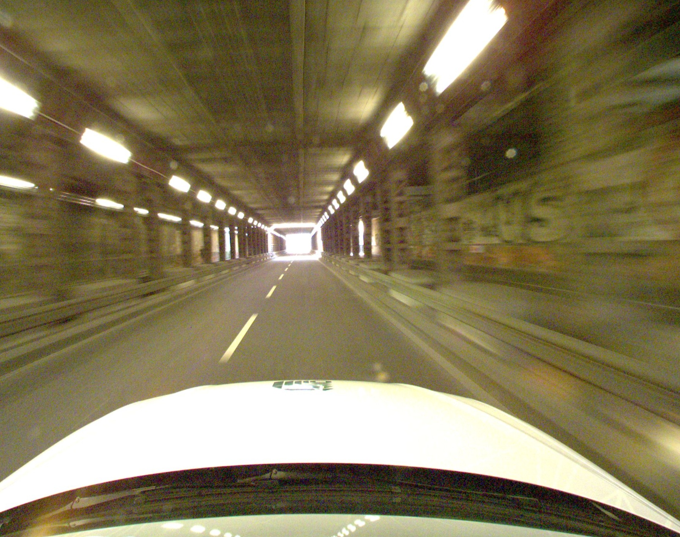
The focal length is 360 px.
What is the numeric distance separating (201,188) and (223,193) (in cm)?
402

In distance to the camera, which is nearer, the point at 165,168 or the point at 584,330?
the point at 584,330

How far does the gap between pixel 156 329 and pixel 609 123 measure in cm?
739

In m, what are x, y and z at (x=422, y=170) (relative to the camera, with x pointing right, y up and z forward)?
(3.55, 4.37, 16.41)

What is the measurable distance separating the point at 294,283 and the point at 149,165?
7.08 meters

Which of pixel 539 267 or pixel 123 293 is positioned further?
pixel 539 267

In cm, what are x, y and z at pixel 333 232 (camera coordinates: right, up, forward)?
(-64, 292, 2915)

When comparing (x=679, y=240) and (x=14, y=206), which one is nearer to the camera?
(x=679, y=240)

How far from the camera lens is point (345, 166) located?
14812mm

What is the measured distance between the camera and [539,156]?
45.8 feet

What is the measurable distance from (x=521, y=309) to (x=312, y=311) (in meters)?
4.85

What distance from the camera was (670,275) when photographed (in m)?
9.68

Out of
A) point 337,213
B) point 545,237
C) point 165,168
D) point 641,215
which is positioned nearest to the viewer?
point 641,215

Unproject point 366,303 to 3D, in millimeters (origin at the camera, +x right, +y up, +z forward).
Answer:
(619, -892, 9694)

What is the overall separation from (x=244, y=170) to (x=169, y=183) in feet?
10.5

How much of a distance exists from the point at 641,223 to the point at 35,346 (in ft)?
45.2

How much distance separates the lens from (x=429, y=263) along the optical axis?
21867 mm

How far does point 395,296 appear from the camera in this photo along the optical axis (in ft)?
30.8

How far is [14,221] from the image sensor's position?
40.7ft

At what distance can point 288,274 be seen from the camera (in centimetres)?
1923

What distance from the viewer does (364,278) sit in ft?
45.9

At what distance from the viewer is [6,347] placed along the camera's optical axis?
492 cm

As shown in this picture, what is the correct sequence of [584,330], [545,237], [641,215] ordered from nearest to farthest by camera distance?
[584,330]
[641,215]
[545,237]
